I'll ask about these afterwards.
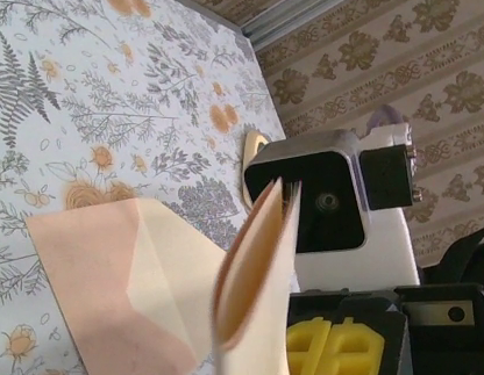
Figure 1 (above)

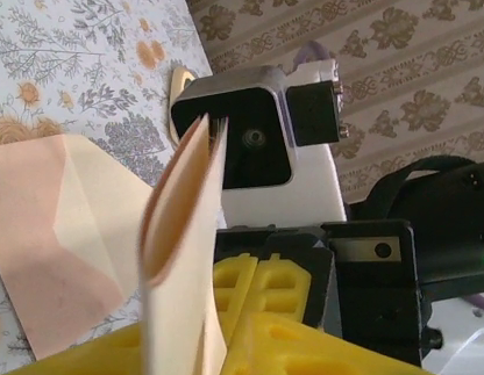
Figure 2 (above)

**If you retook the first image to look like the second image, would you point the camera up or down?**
down

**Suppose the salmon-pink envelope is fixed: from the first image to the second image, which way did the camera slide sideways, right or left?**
right

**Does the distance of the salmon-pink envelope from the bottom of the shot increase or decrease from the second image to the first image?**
decrease

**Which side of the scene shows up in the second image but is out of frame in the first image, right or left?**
right

